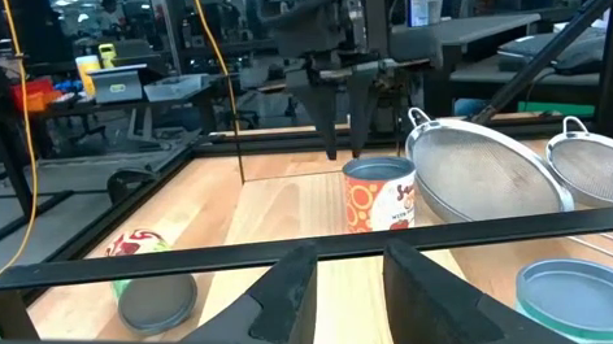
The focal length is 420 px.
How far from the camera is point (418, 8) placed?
1261mm

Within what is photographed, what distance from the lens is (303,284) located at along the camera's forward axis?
7.8 cm

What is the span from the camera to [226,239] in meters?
0.49

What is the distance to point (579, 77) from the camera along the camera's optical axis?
0.80 metres

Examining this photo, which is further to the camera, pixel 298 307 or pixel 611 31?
pixel 611 31

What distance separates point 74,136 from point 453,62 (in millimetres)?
3530

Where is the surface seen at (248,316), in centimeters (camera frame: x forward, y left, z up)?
(6.5, 0.9, -2.3)

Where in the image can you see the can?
[379,195]

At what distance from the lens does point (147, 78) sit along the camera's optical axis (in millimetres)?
1945

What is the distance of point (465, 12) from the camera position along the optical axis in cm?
142.5

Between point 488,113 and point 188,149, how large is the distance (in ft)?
1.75

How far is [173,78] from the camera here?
2066 millimetres

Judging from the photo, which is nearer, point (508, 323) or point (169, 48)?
point (508, 323)

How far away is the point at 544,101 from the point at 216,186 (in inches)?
26.91

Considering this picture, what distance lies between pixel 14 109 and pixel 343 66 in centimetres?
221.6

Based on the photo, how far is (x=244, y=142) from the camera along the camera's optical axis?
2.663 feet

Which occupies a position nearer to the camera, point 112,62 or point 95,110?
point 95,110

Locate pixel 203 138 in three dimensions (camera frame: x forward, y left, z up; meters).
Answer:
(0.839, 0.205, 0.067)
